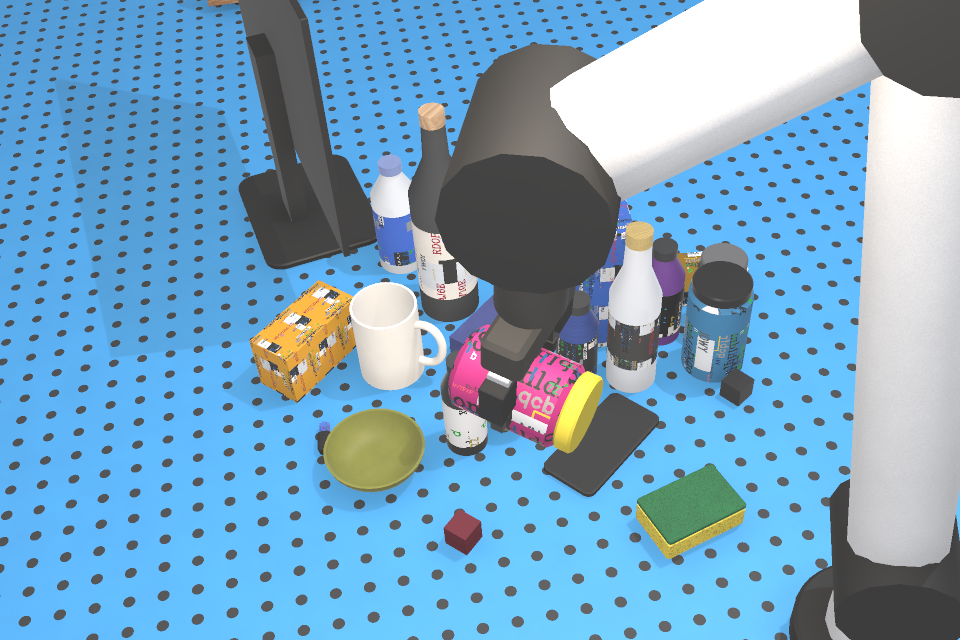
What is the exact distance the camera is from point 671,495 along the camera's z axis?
1.173 m

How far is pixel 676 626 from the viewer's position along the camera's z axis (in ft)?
3.612

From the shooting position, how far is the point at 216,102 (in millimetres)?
1817

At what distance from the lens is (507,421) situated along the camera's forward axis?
865 mm

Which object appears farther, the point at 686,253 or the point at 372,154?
the point at 372,154

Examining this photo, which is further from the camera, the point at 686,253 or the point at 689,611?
the point at 686,253

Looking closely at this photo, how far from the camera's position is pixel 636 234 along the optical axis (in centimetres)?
117.6

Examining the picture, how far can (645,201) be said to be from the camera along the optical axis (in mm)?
1577

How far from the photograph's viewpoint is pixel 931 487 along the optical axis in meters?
0.836

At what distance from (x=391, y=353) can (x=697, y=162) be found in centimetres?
69.8

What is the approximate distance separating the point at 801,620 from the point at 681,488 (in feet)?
0.612

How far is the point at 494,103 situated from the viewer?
672 millimetres

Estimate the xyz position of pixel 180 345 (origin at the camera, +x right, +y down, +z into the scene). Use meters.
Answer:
(-0.388, 0.033, 1.420)

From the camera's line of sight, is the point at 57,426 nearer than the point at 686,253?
Yes

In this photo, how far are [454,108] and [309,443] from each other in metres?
0.698

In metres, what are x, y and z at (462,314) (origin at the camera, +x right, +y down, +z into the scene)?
(-0.023, -0.007, 1.420)

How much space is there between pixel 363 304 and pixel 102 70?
0.877 metres
